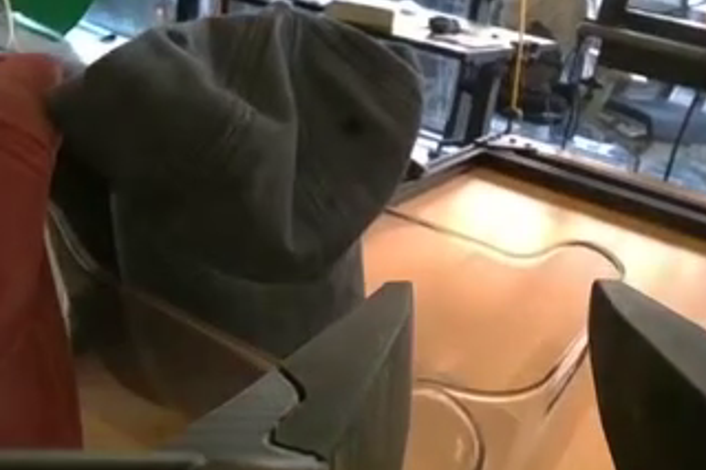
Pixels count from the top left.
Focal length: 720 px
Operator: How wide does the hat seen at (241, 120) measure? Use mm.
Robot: Around 152 mm
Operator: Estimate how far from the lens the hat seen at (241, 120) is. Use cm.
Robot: Around 28.1 cm
